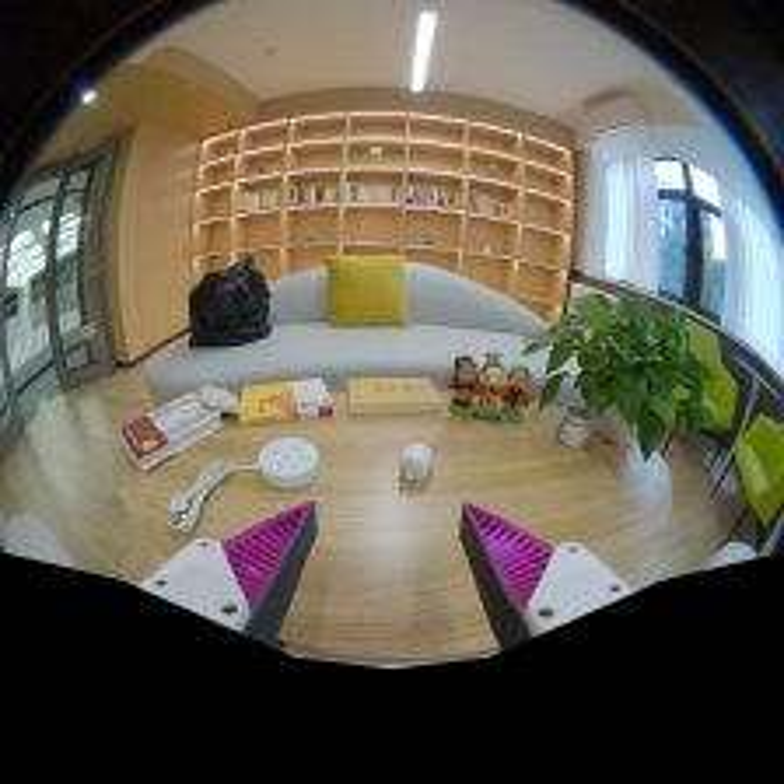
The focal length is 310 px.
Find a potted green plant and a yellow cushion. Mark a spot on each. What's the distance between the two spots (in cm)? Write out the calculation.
Potted green plant: pixel (635, 362), depth ≈ 42.5 cm
Yellow cushion: pixel (362, 288), depth ≈ 139.9 cm
Difference across the image ≈ 73.0 cm
Depth difference = 139.9 - 42.5 = 97.4 cm
Total distance = √(difference across the image² + depth difference²) = √(73.0² + 97.4²) = 121.7 cm
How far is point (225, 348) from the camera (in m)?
1.102
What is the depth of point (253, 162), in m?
2.137
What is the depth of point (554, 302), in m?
2.873
